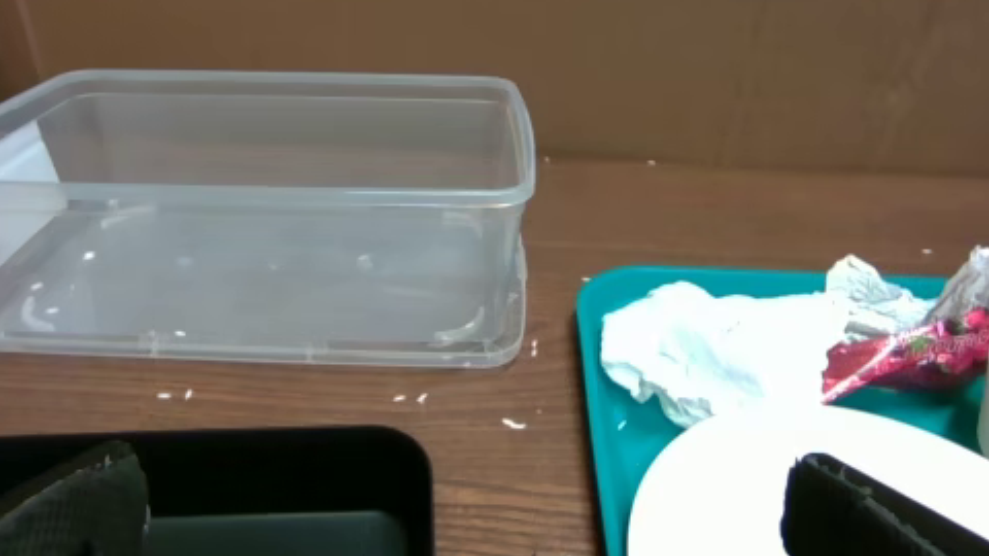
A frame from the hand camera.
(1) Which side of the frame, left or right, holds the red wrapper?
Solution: right
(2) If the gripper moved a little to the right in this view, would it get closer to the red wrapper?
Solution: yes
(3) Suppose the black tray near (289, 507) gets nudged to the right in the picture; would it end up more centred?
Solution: yes
